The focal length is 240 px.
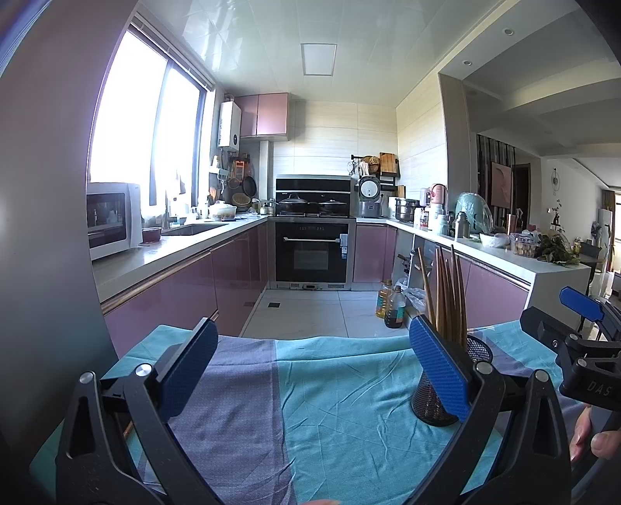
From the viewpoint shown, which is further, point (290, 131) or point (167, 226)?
point (290, 131)

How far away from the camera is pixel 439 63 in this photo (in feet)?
4.376

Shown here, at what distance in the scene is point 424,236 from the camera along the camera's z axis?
4.831 ft

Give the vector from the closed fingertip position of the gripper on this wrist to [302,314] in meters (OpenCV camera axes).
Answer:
(-0.085, 0.506, 1.858)

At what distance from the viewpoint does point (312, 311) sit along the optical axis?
2.047 m

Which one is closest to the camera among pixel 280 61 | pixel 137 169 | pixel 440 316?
pixel 440 316

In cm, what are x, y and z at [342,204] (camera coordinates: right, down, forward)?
(32.7, -49.4, 253.4)

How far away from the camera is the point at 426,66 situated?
1446 mm

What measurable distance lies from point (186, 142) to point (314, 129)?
152.8 centimetres

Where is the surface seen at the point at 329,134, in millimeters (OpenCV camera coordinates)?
(203, -1406, 2664)

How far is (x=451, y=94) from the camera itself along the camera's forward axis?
1450mm

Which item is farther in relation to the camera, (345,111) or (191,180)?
(345,111)

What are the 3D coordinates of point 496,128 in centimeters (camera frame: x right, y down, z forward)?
(262.6, -174.5, 231.3)

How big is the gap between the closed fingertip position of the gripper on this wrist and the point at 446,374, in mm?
79

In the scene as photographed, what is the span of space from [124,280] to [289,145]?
103.06 inches

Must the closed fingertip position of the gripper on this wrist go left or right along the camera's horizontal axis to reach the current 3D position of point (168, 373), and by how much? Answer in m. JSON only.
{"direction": "left", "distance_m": 0.051}

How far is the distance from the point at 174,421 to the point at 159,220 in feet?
4.394

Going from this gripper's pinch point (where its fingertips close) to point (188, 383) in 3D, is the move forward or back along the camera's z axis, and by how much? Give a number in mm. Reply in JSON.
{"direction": "back", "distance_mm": 58}

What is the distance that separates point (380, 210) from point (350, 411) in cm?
239.5

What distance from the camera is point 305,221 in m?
2.369

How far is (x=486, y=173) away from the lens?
2723 millimetres

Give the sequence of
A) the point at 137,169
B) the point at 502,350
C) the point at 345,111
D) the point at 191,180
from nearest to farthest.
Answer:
1. the point at 502,350
2. the point at 137,169
3. the point at 191,180
4. the point at 345,111

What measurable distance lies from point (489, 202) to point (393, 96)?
208.0 centimetres

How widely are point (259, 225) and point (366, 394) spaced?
2.006 meters

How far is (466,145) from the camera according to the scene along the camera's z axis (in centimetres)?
154.6

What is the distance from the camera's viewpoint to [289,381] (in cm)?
29.9

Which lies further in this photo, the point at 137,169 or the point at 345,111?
the point at 345,111
